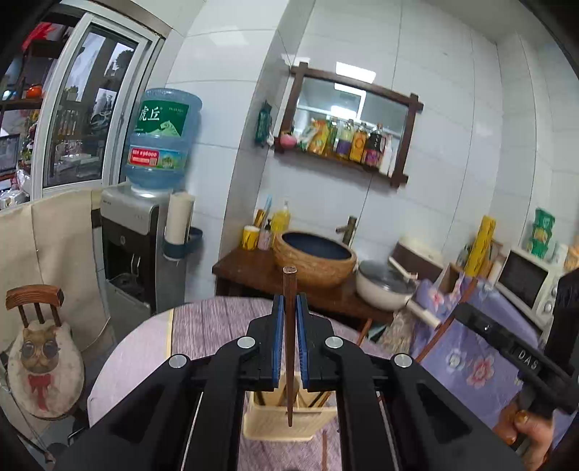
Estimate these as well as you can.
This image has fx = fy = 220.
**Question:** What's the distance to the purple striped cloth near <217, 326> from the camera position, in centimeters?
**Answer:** Around 55.4 centimeters.

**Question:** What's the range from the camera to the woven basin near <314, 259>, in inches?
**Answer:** Close to 32.9 inches.

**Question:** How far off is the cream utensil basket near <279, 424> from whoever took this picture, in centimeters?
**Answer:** It's 25.7 centimeters away.

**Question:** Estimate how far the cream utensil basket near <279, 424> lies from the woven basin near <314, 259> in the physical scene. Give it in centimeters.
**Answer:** Around 62.7 centimeters.

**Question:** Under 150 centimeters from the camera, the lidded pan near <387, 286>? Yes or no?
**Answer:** Yes

